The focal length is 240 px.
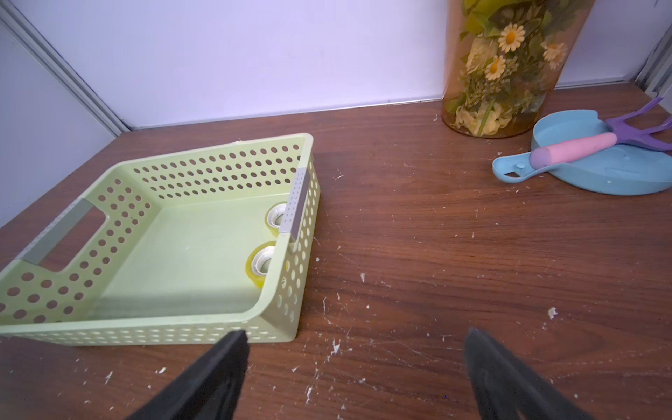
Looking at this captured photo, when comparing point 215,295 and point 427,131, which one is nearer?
point 215,295

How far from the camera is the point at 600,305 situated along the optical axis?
7.78 inches

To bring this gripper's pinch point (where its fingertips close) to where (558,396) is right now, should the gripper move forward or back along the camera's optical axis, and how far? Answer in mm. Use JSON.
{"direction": "back", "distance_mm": 32}

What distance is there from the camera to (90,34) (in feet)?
1.639

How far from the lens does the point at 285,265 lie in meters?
0.189

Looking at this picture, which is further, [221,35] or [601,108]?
[221,35]

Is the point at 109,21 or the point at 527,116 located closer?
the point at 527,116

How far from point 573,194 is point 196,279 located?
45.6 centimetres

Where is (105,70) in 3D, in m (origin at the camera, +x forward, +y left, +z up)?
(0.552, 0.569, 0.310)

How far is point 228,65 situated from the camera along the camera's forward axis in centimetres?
49.3

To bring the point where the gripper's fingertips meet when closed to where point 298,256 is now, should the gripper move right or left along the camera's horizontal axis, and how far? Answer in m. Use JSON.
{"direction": "left", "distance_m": 0.053}

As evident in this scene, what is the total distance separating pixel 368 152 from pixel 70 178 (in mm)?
718

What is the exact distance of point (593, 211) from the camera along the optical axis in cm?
25.2

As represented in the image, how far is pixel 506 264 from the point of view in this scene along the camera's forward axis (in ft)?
0.768

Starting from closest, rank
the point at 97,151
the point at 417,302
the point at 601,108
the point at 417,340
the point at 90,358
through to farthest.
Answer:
the point at 417,340
the point at 417,302
the point at 90,358
the point at 601,108
the point at 97,151

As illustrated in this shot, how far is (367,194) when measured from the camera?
0.329 meters

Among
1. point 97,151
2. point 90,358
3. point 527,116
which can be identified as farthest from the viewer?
point 97,151

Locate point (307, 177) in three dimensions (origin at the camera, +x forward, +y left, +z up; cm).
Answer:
(25.6, 4.3, 3.5)

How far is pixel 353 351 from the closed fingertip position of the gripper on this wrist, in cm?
13.3

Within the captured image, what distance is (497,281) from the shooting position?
0.225m

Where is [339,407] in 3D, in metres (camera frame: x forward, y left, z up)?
(0.187, 0.007, -0.146)

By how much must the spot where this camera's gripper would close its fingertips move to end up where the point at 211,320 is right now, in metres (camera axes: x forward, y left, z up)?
(0.078, 0.105, -0.024)

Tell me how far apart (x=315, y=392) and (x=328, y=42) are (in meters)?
0.492

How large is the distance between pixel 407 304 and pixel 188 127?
685 millimetres

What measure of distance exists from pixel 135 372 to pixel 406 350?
267mm

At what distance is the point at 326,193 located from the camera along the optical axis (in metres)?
0.346

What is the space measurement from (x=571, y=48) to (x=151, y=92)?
31.82 inches
